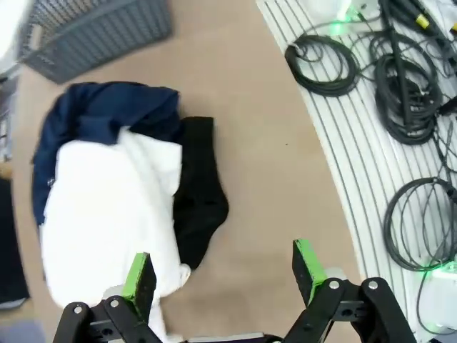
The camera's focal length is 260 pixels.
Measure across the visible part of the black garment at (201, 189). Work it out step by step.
Actual span ≈ 19.7 cm
Edge pixels: (201, 117), (201, 261)
Apparent span = 261 − 117 = 144 px
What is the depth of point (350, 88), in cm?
53.1
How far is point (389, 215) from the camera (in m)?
0.471
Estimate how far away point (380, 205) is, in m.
0.482
